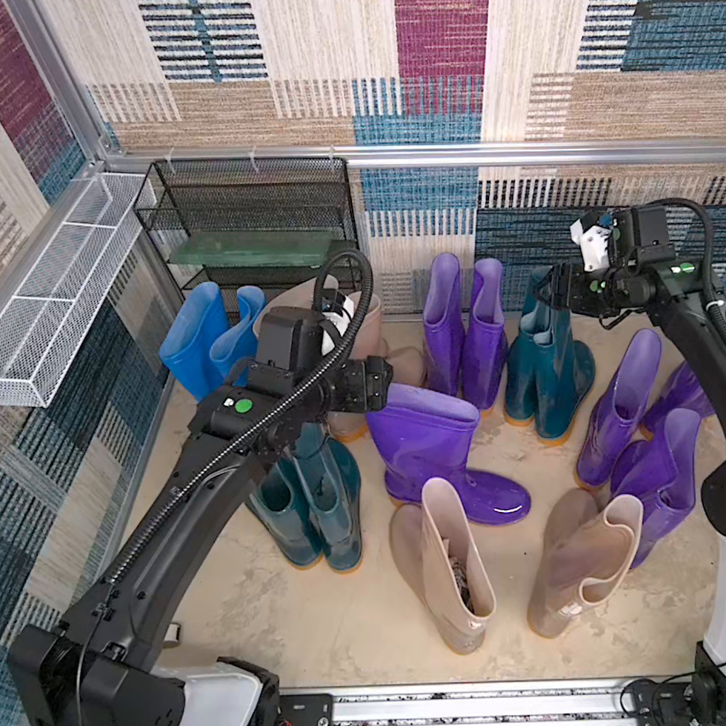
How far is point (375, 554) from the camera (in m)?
0.903
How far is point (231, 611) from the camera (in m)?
0.851
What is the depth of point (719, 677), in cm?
65.6
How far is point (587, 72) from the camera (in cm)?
87.2
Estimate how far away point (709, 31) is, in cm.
83.1
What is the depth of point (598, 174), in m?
1.025
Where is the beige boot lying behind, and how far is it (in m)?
(604, 540), 0.654 m
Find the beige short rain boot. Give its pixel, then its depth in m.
(433, 535), 0.639 m
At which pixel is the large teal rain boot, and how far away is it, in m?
(335, 507), 0.664 m
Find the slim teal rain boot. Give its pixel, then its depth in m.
(285, 510), 0.664 m
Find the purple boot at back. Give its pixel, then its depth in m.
(486, 347), 0.882 m
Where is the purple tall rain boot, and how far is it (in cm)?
(444, 327), 86.4 cm
